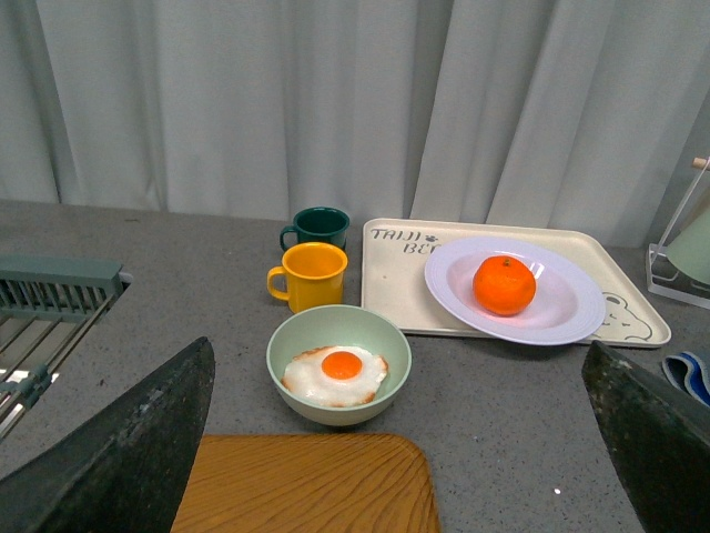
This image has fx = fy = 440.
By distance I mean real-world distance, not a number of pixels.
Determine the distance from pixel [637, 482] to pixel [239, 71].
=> 25.9 inches
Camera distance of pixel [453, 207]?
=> 28.2 inches
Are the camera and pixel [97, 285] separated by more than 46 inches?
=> no
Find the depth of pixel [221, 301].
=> 22.0 inches
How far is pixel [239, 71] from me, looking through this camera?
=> 24.2 inches
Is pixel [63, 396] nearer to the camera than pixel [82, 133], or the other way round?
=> pixel [63, 396]
